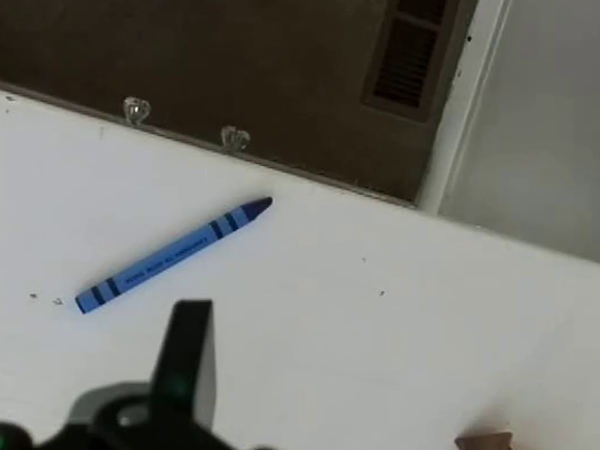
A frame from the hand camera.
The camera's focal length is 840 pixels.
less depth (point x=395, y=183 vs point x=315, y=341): point x=315, y=341
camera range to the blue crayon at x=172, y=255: 13 inches
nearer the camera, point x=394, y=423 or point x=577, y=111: point x=394, y=423
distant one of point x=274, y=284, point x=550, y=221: point x=550, y=221
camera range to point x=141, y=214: 13 inches
